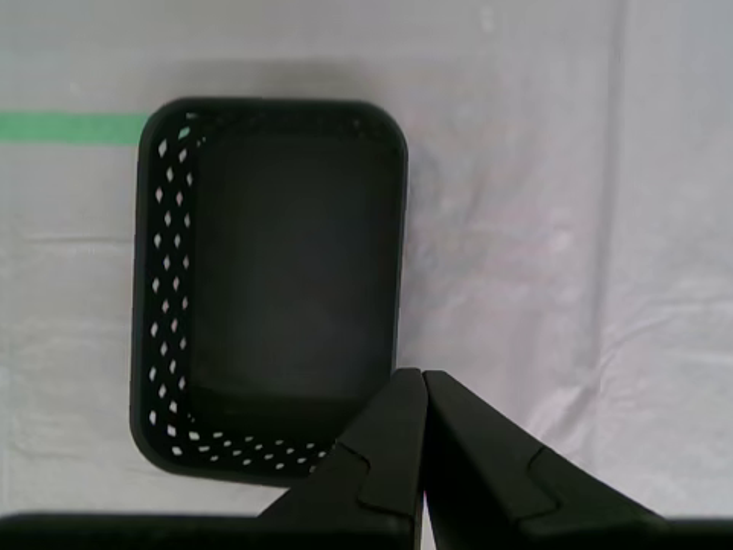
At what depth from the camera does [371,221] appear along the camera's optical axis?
0.341 metres

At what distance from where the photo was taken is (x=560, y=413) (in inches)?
13.04

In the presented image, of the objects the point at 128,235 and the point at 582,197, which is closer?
the point at 582,197

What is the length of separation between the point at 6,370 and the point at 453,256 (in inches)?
11.71

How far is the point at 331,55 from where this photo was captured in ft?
1.113

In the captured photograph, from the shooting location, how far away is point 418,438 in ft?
0.249

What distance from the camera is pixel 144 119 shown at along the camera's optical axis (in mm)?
359

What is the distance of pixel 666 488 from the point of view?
325 millimetres

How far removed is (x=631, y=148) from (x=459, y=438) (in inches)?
11.37

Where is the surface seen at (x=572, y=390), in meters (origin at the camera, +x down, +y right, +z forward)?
(0.065, 0.116, 0.330)

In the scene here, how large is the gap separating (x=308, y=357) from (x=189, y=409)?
0.078m

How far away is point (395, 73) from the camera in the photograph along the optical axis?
1.098 ft

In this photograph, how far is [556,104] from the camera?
0.323 m

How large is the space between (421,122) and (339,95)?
1.97 inches

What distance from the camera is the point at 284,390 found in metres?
0.354

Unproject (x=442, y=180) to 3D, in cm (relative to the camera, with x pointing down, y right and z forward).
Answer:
(-5.3, 4.3, 33.4)

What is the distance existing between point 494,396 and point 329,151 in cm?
17.0

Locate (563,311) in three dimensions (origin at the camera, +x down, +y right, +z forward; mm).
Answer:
(20, 110, 328)

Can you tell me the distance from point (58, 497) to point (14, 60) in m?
0.281

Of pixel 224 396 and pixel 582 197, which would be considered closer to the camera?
pixel 582 197
